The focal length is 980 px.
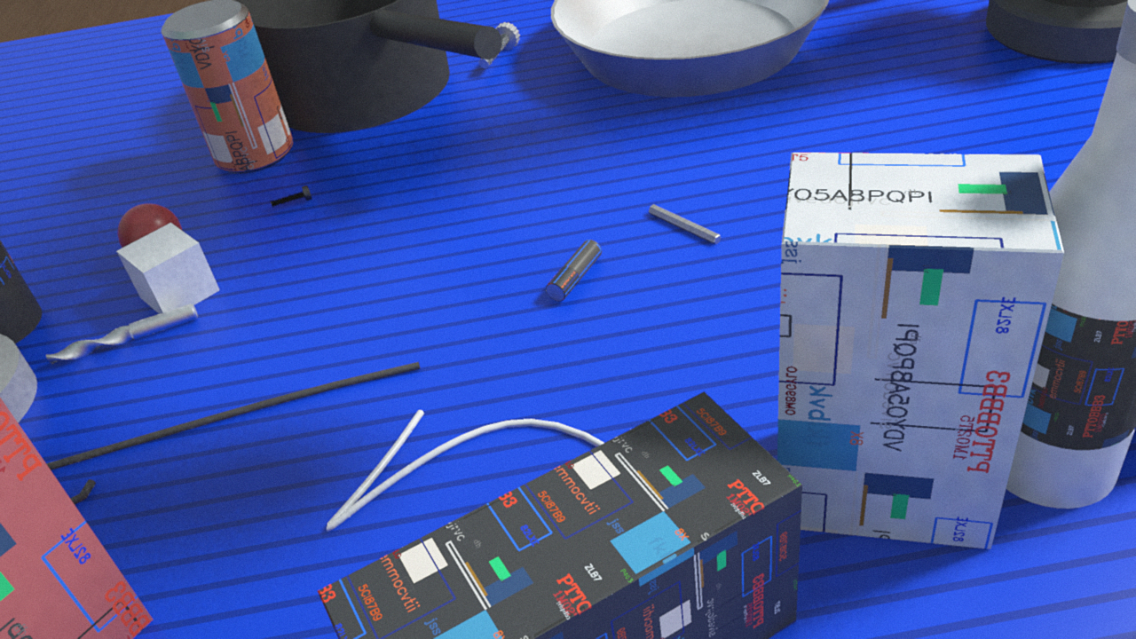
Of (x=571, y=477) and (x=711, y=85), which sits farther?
(x=711, y=85)

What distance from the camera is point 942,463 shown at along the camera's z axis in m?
0.42

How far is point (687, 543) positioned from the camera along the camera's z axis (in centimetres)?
35.7

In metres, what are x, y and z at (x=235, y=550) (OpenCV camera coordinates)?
(-0.169, 0.118, 0.501)

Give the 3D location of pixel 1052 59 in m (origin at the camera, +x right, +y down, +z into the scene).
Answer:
(0.381, -0.205, 0.775)

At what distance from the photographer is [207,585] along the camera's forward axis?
48.6 cm

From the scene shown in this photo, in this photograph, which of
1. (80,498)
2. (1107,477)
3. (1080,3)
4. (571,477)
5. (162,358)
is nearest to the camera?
(571,477)

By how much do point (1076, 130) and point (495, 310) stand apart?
433mm

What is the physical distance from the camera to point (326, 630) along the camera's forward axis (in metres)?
0.46

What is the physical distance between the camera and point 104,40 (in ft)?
3.50

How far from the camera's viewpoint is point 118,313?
67.2cm

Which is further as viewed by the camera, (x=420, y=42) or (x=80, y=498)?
(x=420, y=42)

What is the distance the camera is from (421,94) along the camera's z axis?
0.85m

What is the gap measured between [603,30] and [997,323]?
628mm

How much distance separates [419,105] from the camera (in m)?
0.85

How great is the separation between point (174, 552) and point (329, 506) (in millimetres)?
81

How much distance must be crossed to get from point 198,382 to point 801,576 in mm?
378
